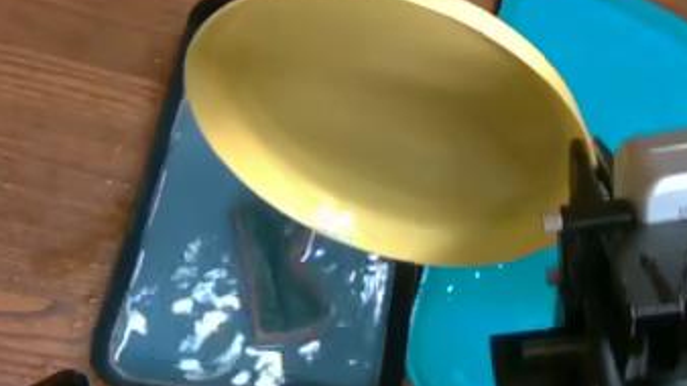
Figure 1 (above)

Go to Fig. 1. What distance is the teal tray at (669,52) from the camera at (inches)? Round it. 23
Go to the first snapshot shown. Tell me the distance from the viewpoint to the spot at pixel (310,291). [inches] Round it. 18
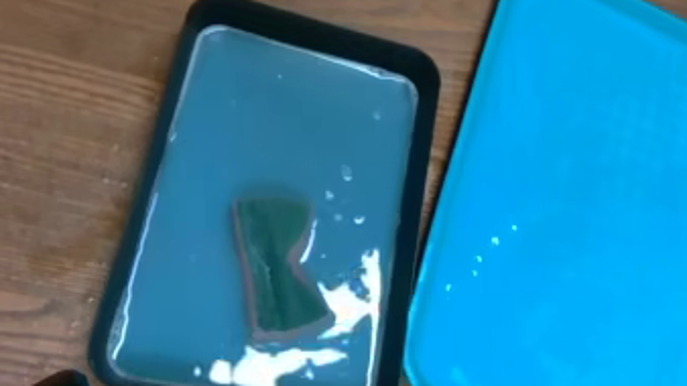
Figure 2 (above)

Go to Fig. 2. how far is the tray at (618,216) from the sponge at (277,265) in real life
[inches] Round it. 11
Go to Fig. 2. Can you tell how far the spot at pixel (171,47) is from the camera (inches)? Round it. 20
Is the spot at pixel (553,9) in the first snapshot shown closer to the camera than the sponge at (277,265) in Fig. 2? no
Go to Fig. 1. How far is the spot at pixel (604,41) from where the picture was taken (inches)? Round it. 23
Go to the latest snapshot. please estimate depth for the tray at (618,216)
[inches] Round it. 21
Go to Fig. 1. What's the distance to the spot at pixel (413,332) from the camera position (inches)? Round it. 19
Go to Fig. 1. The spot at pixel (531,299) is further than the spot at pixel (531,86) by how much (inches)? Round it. 10
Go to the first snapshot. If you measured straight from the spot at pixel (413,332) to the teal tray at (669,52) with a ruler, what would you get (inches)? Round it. 15
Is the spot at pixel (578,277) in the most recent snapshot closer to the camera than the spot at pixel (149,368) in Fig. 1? no
